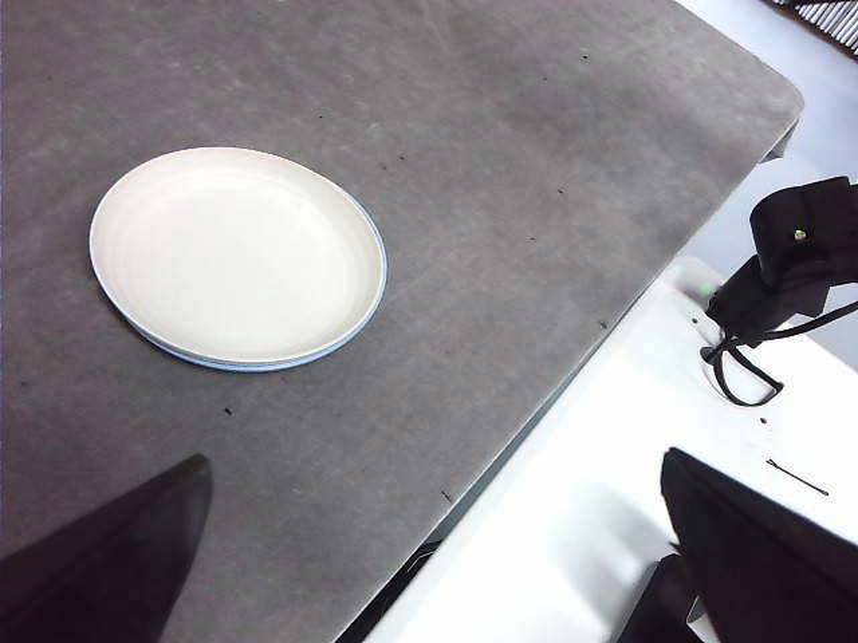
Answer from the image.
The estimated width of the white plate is 0.211 metres.
